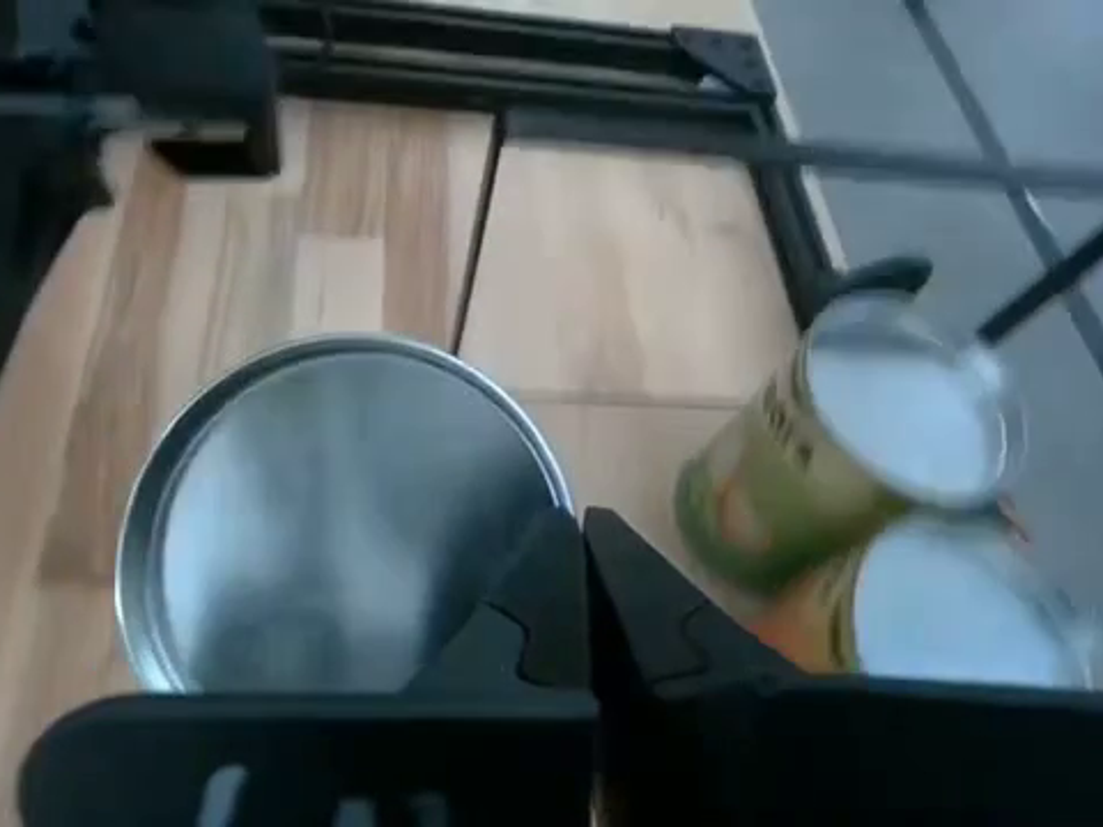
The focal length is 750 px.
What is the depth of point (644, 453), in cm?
30.1
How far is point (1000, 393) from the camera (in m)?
0.221
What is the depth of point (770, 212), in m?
0.441
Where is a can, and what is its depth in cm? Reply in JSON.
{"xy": [878, 433], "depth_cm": 20.6}
